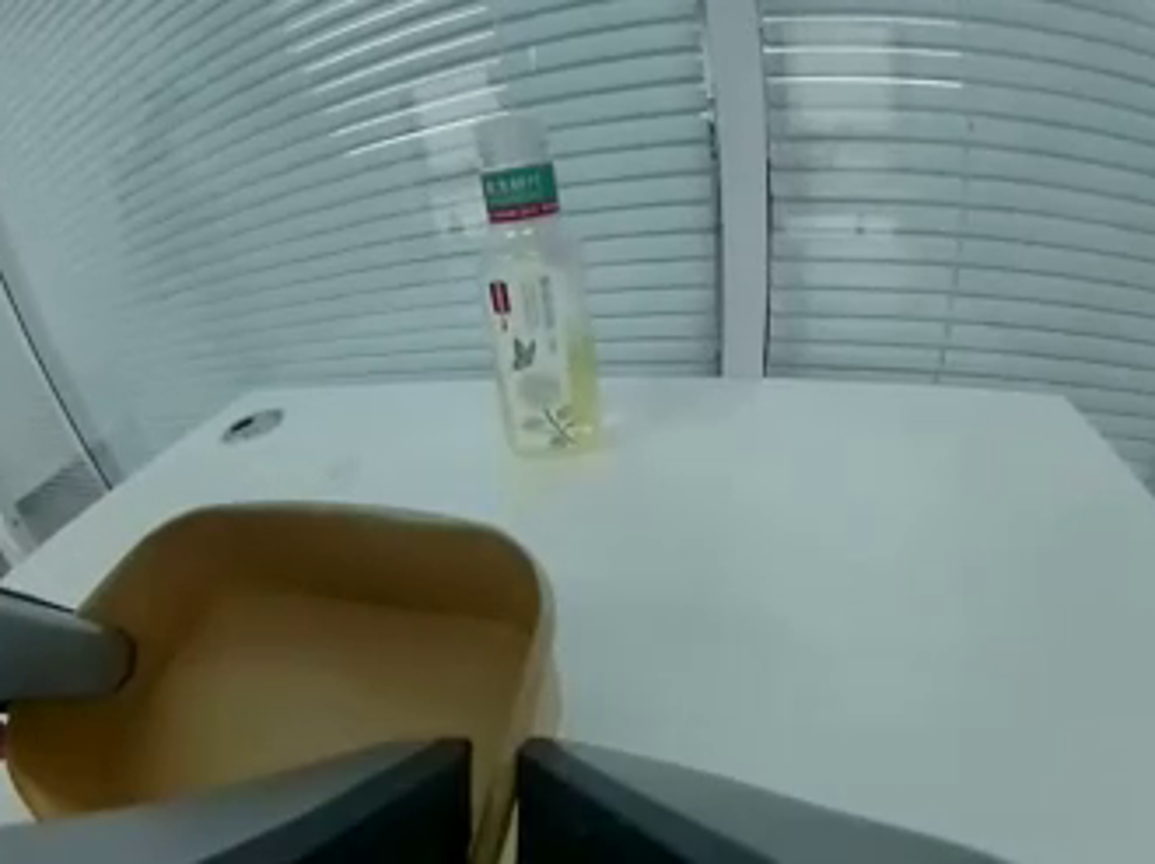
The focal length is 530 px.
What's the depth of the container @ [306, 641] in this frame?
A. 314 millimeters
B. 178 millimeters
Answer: B. 178 millimeters
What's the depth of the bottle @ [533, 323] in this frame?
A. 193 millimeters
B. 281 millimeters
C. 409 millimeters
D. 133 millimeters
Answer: B. 281 millimeters
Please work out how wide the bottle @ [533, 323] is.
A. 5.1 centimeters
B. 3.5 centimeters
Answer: A. 5.1 centimeters
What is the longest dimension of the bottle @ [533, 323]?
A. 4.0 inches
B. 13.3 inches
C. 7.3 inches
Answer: C. 7.3 inches
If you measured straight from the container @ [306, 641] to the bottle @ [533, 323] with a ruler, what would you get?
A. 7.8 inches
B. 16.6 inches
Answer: A. 7.8 inches
